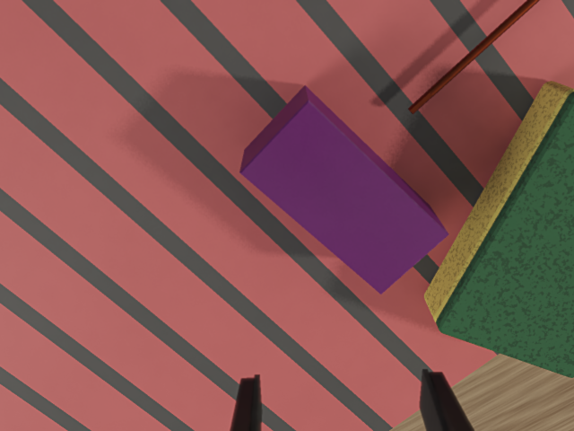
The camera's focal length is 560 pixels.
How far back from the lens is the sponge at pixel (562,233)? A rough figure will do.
around 8 inches
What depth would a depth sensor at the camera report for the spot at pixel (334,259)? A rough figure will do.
around 10 inches
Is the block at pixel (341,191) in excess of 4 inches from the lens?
yes
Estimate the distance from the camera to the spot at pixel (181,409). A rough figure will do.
around 11 inches
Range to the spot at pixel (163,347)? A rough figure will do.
around 10 inches
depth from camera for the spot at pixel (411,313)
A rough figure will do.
around 10 inches
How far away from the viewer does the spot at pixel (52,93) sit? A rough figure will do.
around 9 inches
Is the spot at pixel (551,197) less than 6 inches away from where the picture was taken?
no
